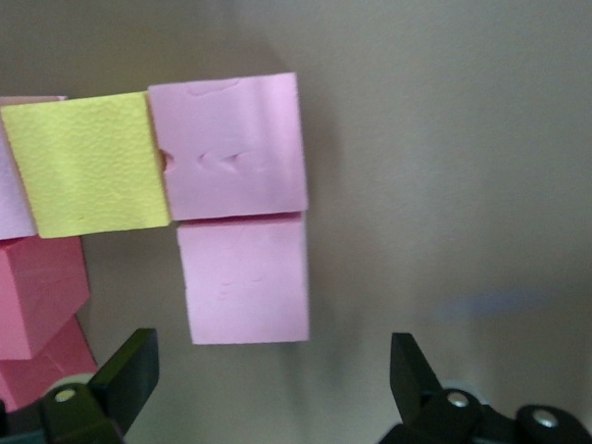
1. How wide is the pink cubes @ (246,280) from the gripper's point of view?
0.058 m
2. How wide should I open the fingers to get around the yellow cube @ (89,163)?
0.060 m
3. So how far is the yellow cube @ (89,163) from the pink cubes @ (246,280)?
0.086 m
4. Camera distance of the yellow cube @ (89,163)?
0.169 m
